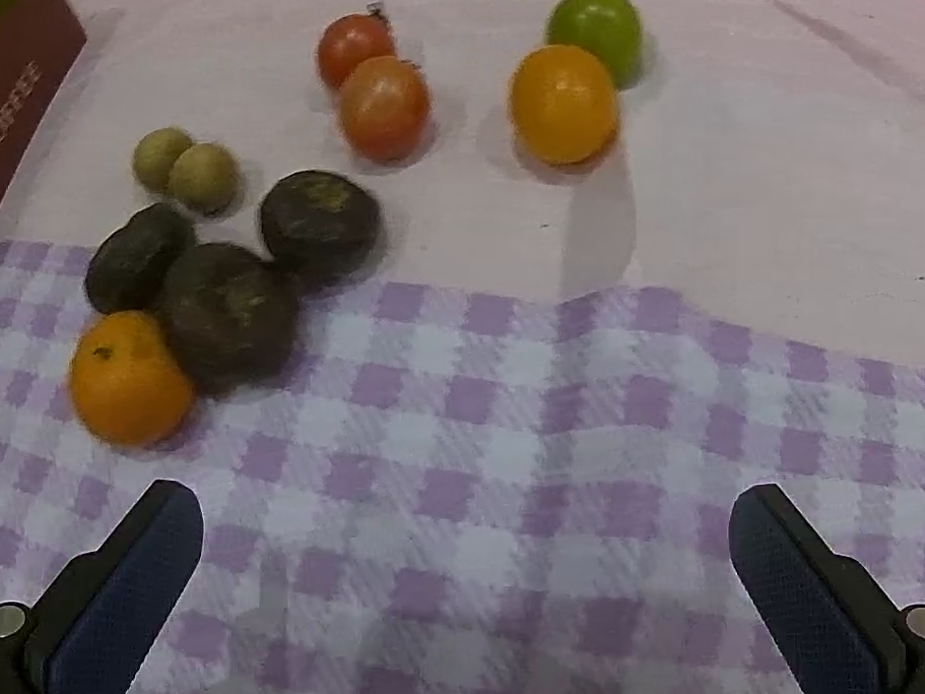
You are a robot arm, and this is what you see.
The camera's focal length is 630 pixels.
Q: Would you mind estimating how wide the red tomato near column 385, row 104 is (centimetres)?
A: 3.0
Q: Estimate how far the purple checked cloth near column 463, row 585 lies from the red tomato near column 385, row 104 in the physical scene. [centimetres]
A: 14.2
Q: Estimate depth: the purple checked cloth near column 463, row 585. [centimetres]
A: 14.1
